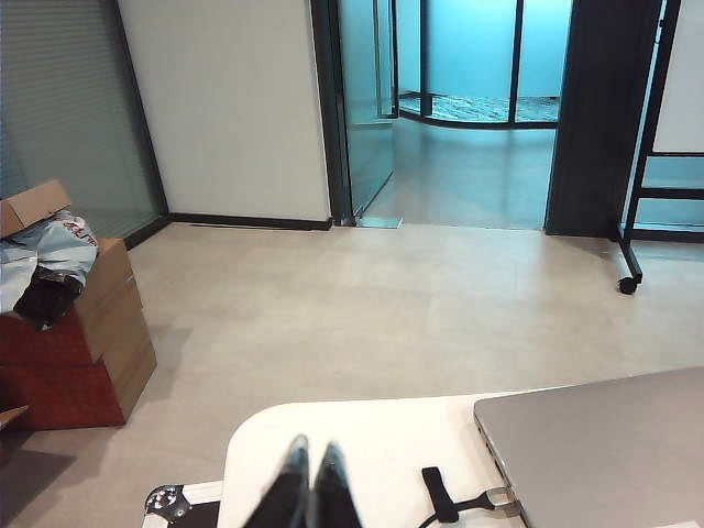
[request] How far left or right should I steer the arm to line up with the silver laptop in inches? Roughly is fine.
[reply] The side-to-side move that centers the gripper on the silver laptop is 7 inches to the right.
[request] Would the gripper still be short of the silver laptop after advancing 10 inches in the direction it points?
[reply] No.
